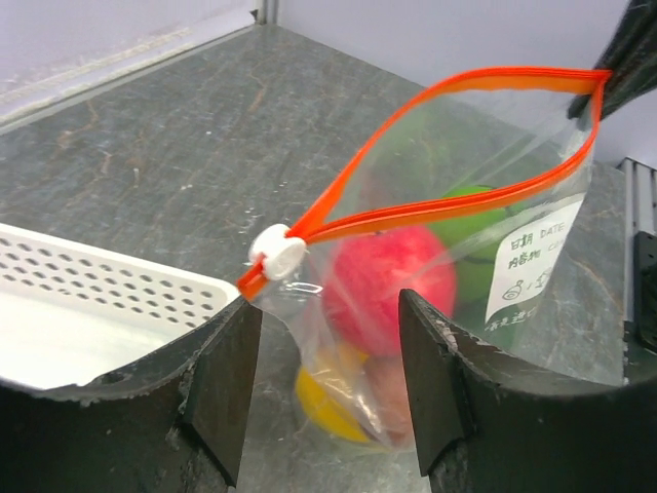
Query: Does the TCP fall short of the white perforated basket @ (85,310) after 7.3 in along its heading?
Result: no
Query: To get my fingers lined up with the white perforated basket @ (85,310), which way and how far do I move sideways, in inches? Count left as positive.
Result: 7.9
